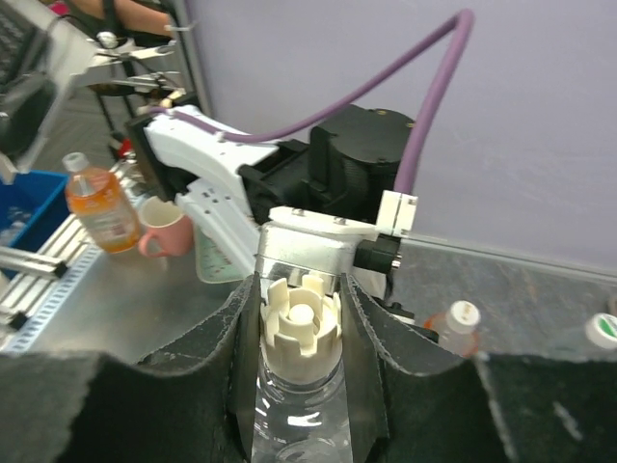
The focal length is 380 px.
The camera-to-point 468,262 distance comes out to 0.706 metres.
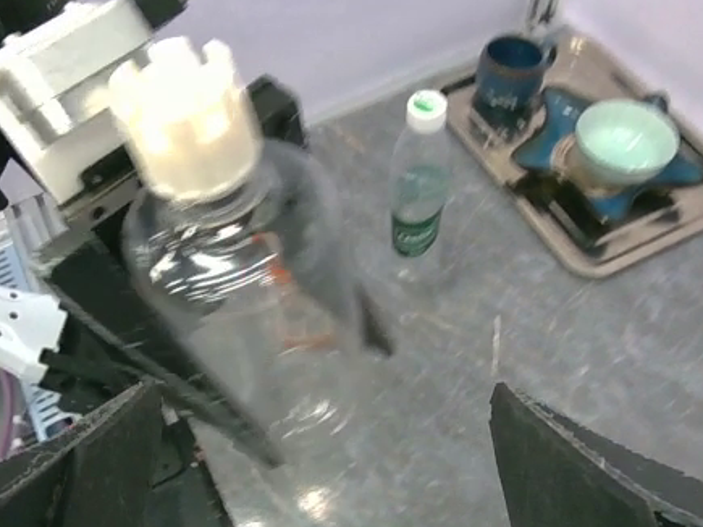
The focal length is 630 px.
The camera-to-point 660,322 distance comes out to 0.664 metres.
